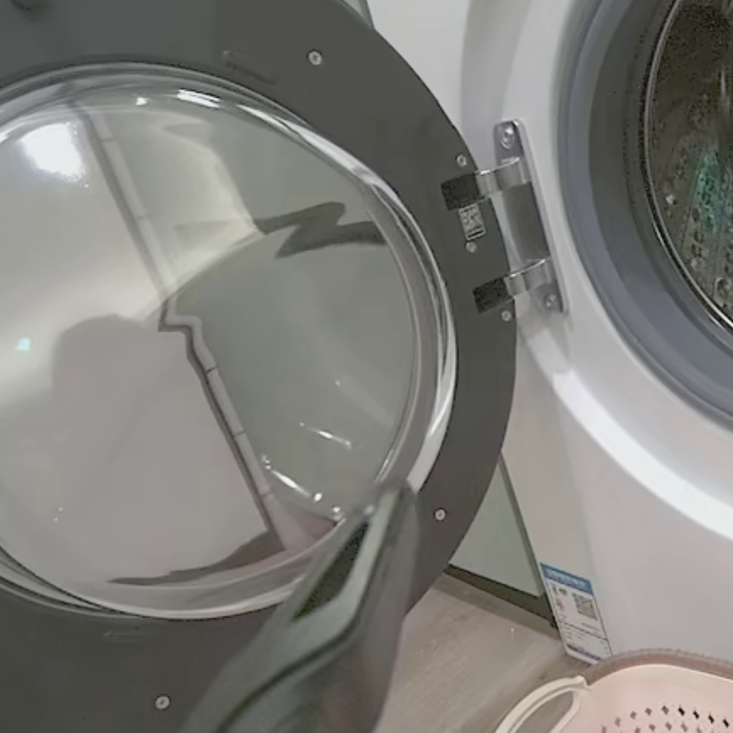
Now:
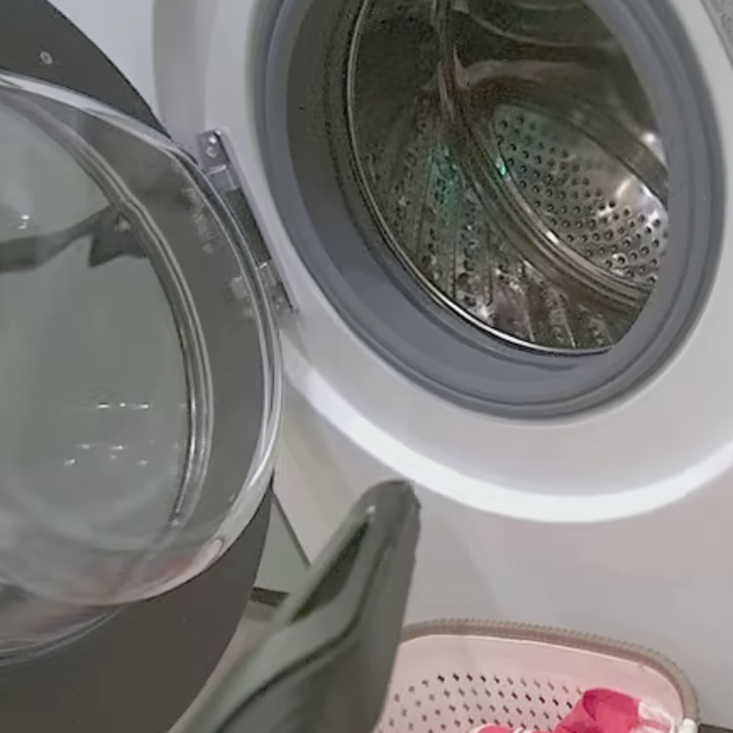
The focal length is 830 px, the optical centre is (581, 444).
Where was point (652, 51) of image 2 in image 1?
out of view
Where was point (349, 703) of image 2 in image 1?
on the gripper
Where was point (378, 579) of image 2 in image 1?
on the gripper
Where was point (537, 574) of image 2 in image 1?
out of view
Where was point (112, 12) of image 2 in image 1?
out of view
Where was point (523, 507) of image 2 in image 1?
out of view
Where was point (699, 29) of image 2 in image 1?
out of view
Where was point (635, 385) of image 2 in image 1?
out of view
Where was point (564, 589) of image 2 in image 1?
out of view
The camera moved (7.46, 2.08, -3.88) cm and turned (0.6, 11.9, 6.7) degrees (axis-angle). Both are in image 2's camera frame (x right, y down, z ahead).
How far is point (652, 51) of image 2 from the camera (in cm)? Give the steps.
In image 1: out of view, so can't triangulate
Estimated depth ≈ 44.2 cm
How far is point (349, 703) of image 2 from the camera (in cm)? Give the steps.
In image 1: it moves with the camera, so can't triangulate
Estimated depth ≈ 8.6 cm
